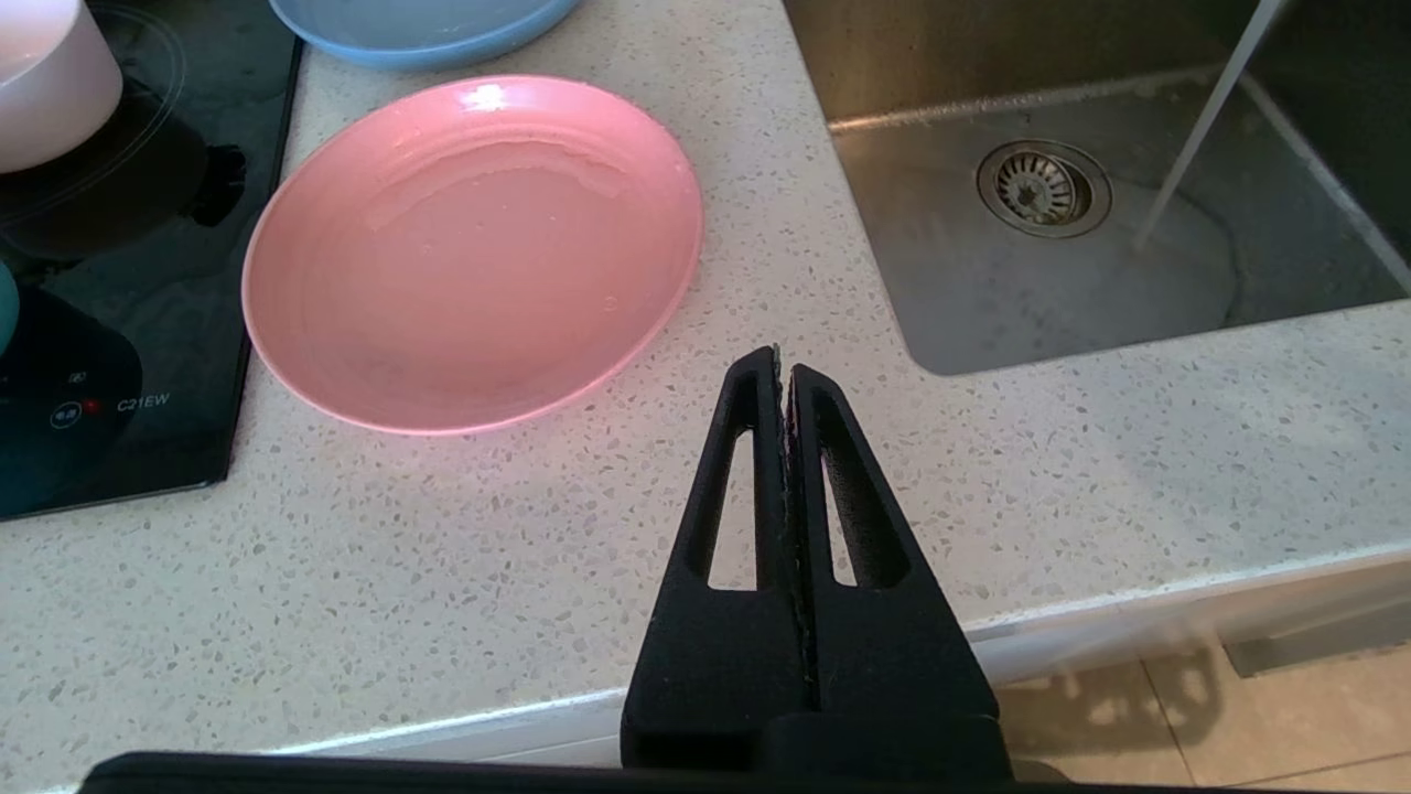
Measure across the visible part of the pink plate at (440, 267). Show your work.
Actual size ≈ 20.5 cm
Endpoints: (252, 340), (693, 171)
Size in pixels = √((693 - 252)² + (340 - 171)²) = 472 px
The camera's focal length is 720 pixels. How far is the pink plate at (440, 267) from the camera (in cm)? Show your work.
Depth = focal length · actual size / size in pixels = 720 · 20.5 / 472 = 31.3 cm
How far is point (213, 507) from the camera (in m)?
0.29
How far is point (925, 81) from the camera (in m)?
0.66
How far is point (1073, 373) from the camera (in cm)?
30.0
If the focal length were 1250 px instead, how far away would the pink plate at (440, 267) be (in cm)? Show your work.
Depth = focal length · actual size / size in pixels = 1250 · 20.5 / 472 = 54.3 cm
